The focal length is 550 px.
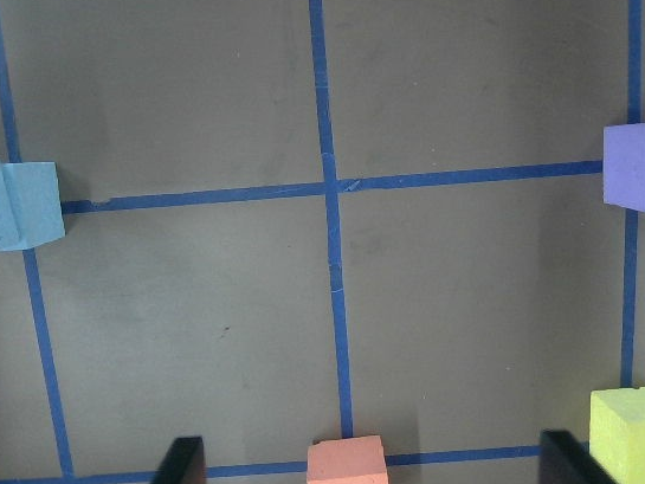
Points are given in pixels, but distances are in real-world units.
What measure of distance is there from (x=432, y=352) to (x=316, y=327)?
99mm

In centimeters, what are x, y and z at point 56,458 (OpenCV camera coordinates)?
(-23.3, 18.9, 48.0)

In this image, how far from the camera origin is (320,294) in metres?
0.451

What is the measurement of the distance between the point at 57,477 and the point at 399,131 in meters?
0.418

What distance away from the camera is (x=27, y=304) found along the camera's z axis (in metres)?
0.456

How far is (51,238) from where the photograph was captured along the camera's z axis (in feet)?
1.386

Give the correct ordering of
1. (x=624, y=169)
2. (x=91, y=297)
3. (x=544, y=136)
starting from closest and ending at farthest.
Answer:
1. (x=624, y=169)
2. (x=544, y=136)
3. (x=91, y=297)

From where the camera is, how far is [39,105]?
16.83 inches

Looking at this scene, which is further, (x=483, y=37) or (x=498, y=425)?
(x=498, y=425)

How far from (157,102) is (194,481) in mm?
348

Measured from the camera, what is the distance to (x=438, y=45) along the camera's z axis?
0.415 m

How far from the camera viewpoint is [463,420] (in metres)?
0.469

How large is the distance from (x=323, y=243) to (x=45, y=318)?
0.239 metres

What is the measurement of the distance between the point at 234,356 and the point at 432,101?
0.856 ft

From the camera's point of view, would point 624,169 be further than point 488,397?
No

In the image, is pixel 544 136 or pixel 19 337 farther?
pixel 19 337

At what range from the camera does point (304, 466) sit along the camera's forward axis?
47.6cm

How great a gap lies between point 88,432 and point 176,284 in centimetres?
15.6

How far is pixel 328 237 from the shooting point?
0.442 m

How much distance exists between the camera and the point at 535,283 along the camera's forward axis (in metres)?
0.447

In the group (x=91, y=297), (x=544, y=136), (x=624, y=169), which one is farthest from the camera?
(x=91, y=297)

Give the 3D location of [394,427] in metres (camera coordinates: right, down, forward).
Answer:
(0.062, 0.160, 0.471)

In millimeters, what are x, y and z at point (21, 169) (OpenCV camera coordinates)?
(-211, -51, 388)
